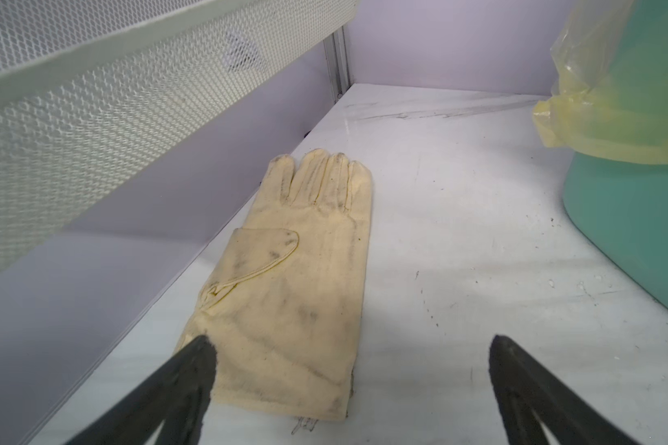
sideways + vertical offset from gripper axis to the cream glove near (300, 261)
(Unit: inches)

You'd move 1.8 inches left and 2.7 inches down.

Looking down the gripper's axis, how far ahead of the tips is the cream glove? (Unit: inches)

5.2 inches from the fingertips.

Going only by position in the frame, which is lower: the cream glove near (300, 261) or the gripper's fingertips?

The gripper's fingertips are lower in the frame.

